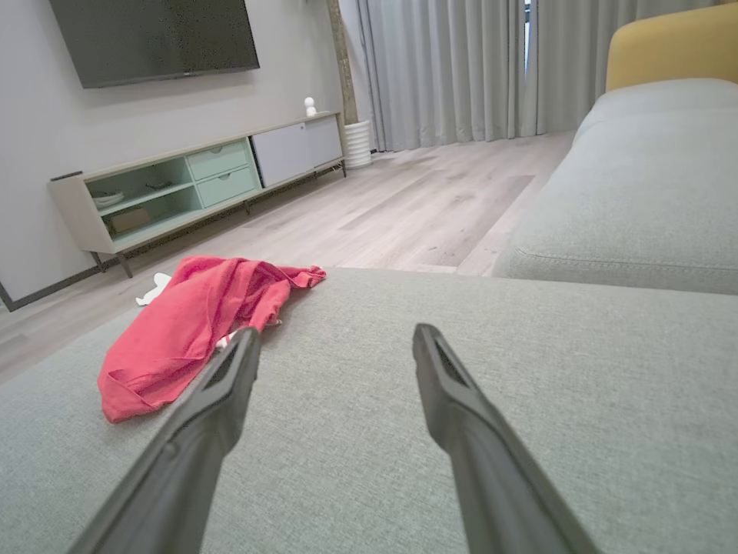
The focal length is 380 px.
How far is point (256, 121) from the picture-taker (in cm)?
270.8

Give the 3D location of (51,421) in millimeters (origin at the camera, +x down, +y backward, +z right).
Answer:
(128, -300, -285)

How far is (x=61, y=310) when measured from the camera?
5.013ft

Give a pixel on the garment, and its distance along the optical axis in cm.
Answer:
[184, 330], 32.2 cm

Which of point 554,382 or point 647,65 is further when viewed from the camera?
point 647,65

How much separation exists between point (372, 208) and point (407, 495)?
198.6 cm

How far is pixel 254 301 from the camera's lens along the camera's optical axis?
0.359m

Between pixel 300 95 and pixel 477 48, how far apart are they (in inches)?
57.32

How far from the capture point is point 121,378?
0.277 metres

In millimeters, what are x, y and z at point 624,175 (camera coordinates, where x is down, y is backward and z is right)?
(-165, -669, 417)

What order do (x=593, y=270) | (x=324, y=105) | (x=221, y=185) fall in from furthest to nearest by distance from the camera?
(x=324, y=105), (x=221, y=185), (x=593, y=270)

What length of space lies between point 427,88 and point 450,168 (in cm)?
127.2

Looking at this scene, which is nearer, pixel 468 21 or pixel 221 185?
pixel 221 185

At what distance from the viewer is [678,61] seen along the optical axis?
2.057 meters

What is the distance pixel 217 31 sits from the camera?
2.299 meters

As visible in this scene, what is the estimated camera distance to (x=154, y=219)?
6.692ft

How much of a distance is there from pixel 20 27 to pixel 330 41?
89.77 inches

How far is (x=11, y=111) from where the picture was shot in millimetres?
1546
